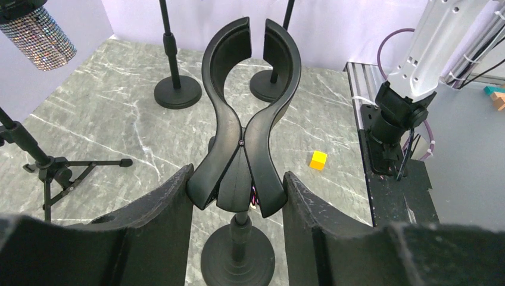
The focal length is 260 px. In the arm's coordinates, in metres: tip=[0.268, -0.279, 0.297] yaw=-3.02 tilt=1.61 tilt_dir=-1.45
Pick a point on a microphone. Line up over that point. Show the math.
Microphone: at (28, 26)
Where the gripper would land: (241, 174)
Gap right in the image ≈ -0.177 m
Gap up in the image ≈ 0.120 m
Image right, in the arm's axes = (cos(yaw), sin(yaw)) = (cos(-3.02), sin(-3.02)) = (-0.993, -0.121)
Image up, in the arm's axes = (-sin(yaw), cos(yaw)) = (0.121, -0.993)
Move = gap right × image right + gap up × image up = -0.177 × (-0.993, -0.121) + 0.120 × (0.121, -0.993) = (0.190, -0.098) m
Target = tip + move = (0.268, -0.279) + (0.190, -0.098) = (0.458, -0.377) m
Distance to move = √(0.190² + (-0.098)²) = 0.214 m
Lined up to begin with (within 0.02 m)? 0.214 ≥ 0.02, so no
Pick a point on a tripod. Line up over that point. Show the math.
Tripod: at (51, 166)
Where the gripper would land: (241, 174)
Gap right in the image ≈ -0.280 m
Gap up in the image ≈ 0.131 m
Image right, in the arm's axes = (cos(yaw), sin(yaw)) = (cos(-3.02), sin(-3.02)) = (-0.993, -0.121)
Image up, in the arm's axes = (-sin(yaw), cos(yaw)) = (0.121, -0.993)
Move = gap right × image right + gap up × image up = -0.280 × (-0.993, -0.121) + 0.131 × (0.121, -0.993) = (0.294, -0.096) m
Target = tip + move = (0.268, -0.279) + (0.294, -0.096) = (0.562, -0.375) m
Distance to move = √(0.294² + (-0.096)²) = 0.309 m
Lined up to begin with (within 0.02 m)? 0.309 ≥ 0.02, so no
